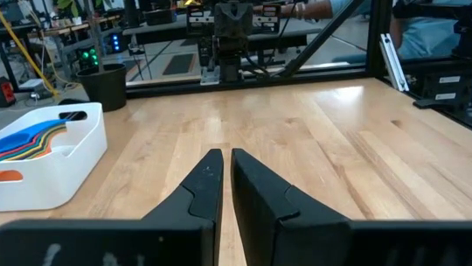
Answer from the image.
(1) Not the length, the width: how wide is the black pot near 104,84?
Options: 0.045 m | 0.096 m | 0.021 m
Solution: 0.096 m
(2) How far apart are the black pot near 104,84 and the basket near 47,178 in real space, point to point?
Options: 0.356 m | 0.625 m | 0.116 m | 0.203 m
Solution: 0.356 m
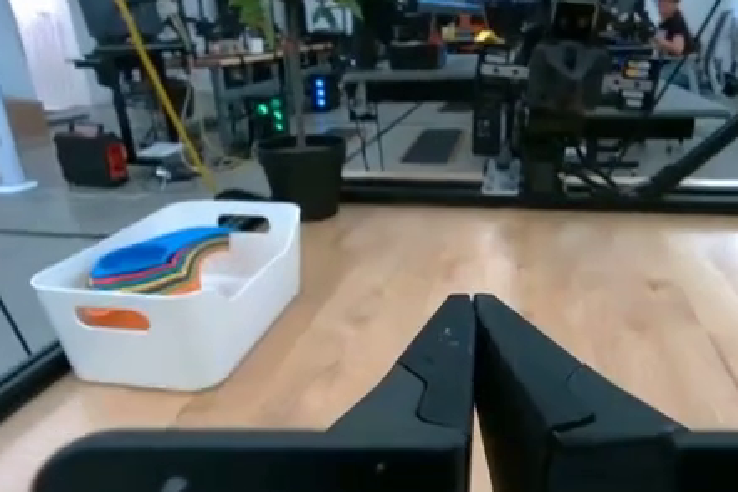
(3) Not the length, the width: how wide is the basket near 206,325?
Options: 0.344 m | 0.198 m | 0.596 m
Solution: 0.198 m
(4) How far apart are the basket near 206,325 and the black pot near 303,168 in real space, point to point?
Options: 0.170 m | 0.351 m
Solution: 0.351 m
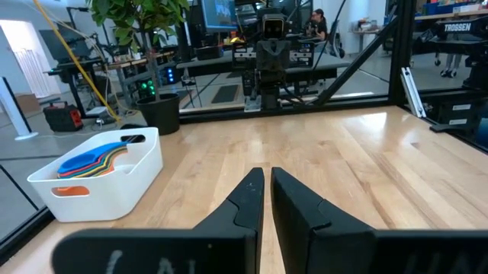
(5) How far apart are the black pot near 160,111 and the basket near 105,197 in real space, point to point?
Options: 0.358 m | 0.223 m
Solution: 0.358 m
